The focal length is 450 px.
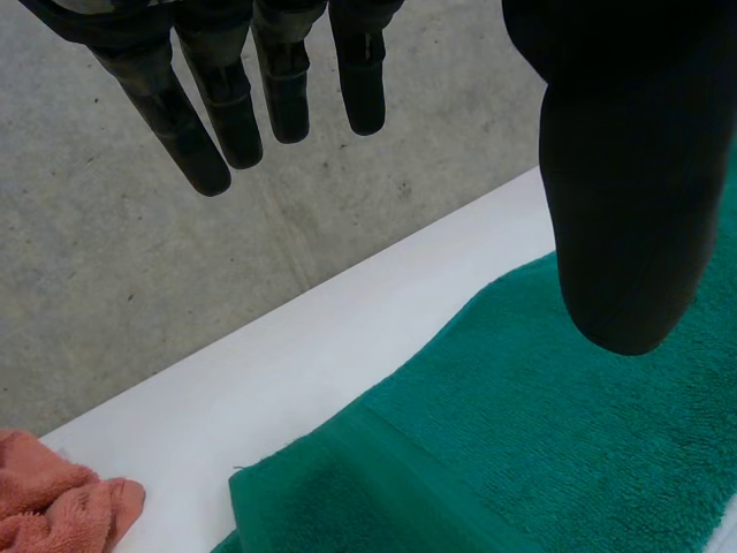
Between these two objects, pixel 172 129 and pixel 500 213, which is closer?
pixel 172 129

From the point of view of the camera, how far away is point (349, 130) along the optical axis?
26.07 inches

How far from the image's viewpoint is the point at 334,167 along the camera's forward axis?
2.159 ft

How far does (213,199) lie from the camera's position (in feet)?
1.903

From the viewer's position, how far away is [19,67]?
46.9cm

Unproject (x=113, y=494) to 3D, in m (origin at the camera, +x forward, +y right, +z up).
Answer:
(0.292, -0.167, -0.140)

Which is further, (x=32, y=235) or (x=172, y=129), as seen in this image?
(x=32, y=235)

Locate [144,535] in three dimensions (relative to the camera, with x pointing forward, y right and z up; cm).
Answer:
(27.9, -14.0, -15.9)

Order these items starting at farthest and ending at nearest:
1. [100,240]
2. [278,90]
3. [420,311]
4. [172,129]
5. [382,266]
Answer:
1. [382,266]
2. [100,240]
3. [420,311]
4. [278,90]
5. [172,129]

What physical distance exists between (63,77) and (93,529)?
1.523 ft

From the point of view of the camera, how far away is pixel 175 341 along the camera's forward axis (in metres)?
0.578

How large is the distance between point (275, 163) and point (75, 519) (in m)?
0.467

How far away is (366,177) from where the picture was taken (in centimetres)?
68.6

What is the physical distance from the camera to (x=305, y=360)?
1.444ft

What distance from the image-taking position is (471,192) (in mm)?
790

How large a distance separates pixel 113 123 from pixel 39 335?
10.06 inches

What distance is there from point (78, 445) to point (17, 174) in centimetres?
29.3

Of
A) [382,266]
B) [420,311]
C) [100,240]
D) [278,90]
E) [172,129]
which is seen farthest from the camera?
[382,266]

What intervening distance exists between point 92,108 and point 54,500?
41.5 cm

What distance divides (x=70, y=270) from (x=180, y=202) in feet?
0.475

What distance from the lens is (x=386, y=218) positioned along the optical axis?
0.712 meters

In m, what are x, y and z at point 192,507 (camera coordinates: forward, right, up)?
(0.289, -0.114, -0.147)
